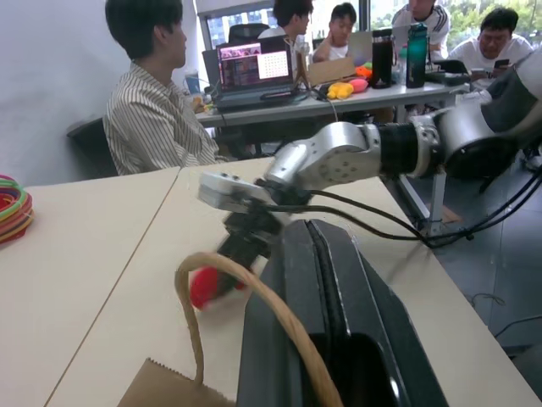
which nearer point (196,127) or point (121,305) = point (121,305)
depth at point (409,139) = 34.1 cm
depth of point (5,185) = 63.3 cm
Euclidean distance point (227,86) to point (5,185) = 81.2 cm
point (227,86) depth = 124.5 cm
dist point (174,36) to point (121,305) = 78.3 cm
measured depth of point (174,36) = 90.7 cm
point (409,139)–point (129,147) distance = 78.8 cm
